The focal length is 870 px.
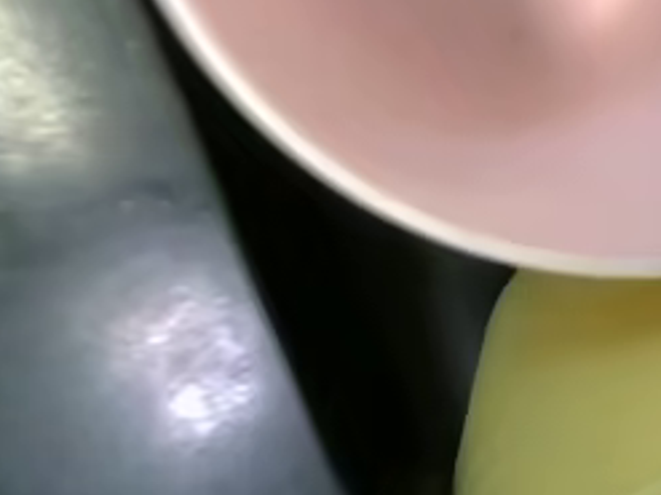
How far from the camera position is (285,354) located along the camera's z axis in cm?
15.5

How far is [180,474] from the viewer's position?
0.16 metres

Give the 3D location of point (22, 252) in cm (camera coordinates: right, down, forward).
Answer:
(-5.2, 0.1, 15.3)

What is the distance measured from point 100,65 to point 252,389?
2.40 inches

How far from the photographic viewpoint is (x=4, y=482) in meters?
0.16

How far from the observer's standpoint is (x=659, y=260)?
0.07 metres

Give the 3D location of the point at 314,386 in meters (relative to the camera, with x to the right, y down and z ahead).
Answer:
(-0.002, 0.025, 0.156)

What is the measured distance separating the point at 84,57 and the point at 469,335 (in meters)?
0.08

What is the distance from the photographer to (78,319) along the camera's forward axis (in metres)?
0.15

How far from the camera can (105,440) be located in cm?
16.0

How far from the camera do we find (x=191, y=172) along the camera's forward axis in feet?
0.49

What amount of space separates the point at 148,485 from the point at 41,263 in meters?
0.04

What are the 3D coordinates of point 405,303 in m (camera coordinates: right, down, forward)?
(0.013, 0.010, 0.151)

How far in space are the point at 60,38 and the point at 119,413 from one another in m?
0.07

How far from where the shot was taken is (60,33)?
14.3cm

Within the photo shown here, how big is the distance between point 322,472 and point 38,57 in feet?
0.28

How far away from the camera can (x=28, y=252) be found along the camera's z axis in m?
0.15

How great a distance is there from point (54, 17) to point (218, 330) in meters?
0.06
